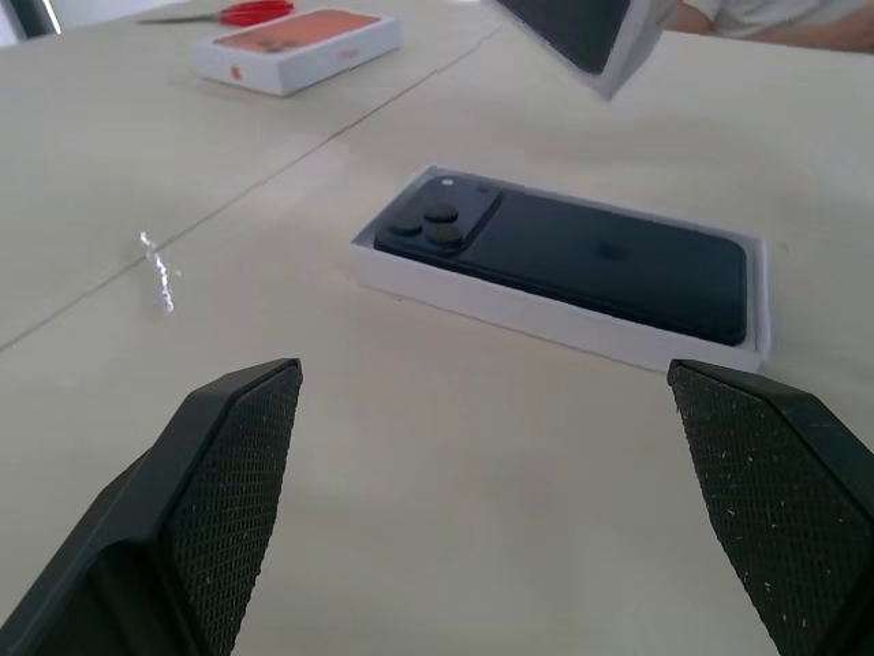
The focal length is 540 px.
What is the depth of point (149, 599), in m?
0.06
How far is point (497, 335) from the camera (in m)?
0.23
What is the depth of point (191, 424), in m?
0.07
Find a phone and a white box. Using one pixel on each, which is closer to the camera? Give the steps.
Phone: pixel (605, 260), depth ≈ 23.4 cm
White box: pixel (277, 58), depth ≈ 42.7 cm
Depths: 23.4 < 42.7
Closer to the camera: phone
